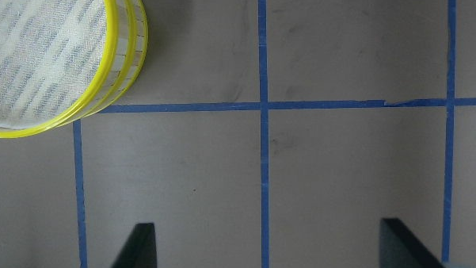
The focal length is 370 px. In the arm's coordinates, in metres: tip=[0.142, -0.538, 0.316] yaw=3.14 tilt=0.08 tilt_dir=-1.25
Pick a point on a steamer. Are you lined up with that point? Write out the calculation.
Steamer: at (131, 37)
Going straight down, the gripper lands at: (253, 134)
Offset right in the picture ≈ -0.132 m
Offset up in the picture ≈ 0.117 m
Picture right, in the arm's axes = (cos(yaw), sin(yaw)) = (cos(3.14), sin(3.14)) = (-1.000, 0.002)
Picture up, in the arm's axes = (-sin(yaw), cos(yaw)) = (-0.002, -1.000)
Move = offset right * picture right + offset up * picture up = -0.132 * (-1.000, 0.002) + 0.117 * (-0.002, -1.000) = (0.132, -0.117) m
New position = tip + move = (0.142, -0.538) + (0.132, -0.117) = (0.274, -0.655) m
Distance to move = sqrt(0.132^2 + (-0.117)^2) = 0.176 m
Lined up (within 0.02 m)? 0.176 >= 0.02, so no
